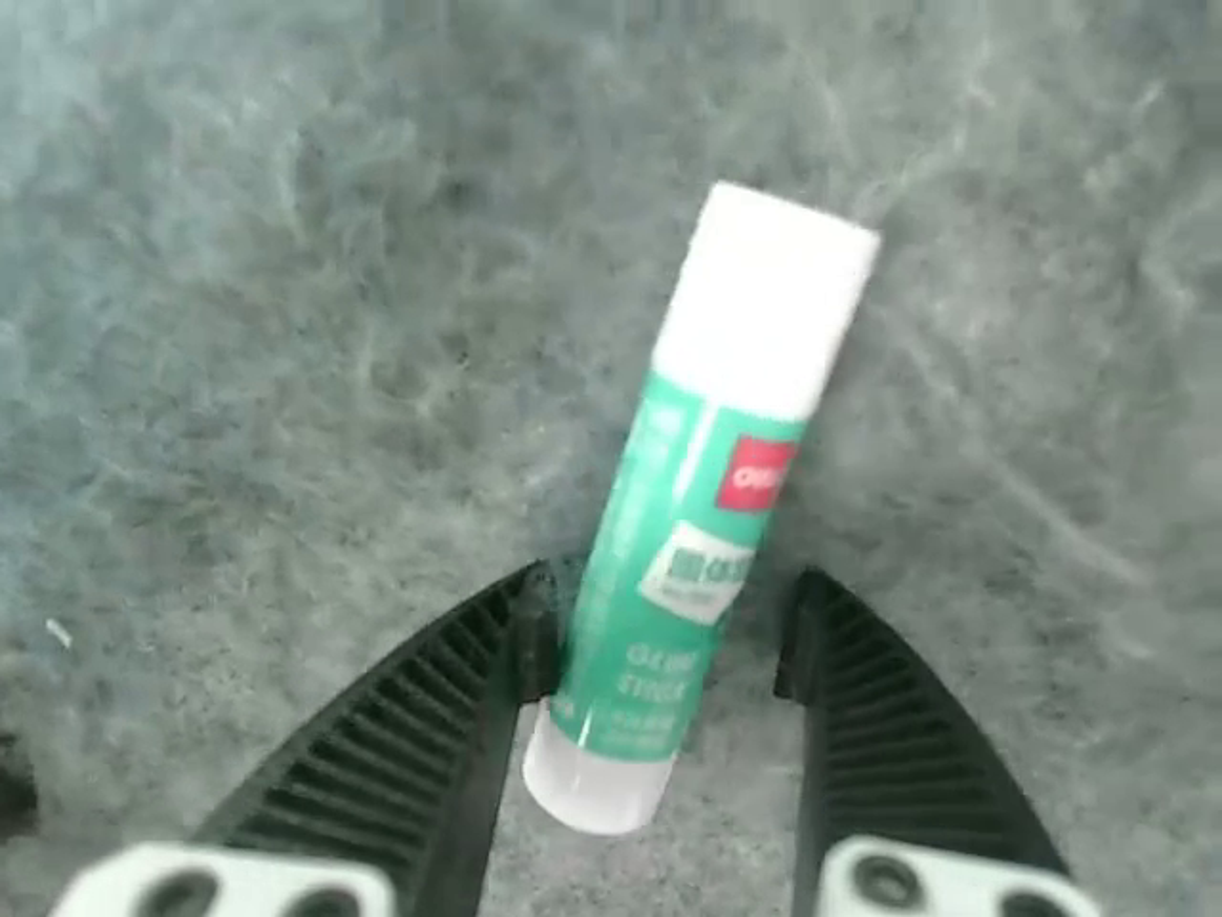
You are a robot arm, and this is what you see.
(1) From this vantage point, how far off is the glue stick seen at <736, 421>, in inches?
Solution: 4.5 in.
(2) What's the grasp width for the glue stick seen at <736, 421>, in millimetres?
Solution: 23 mm.
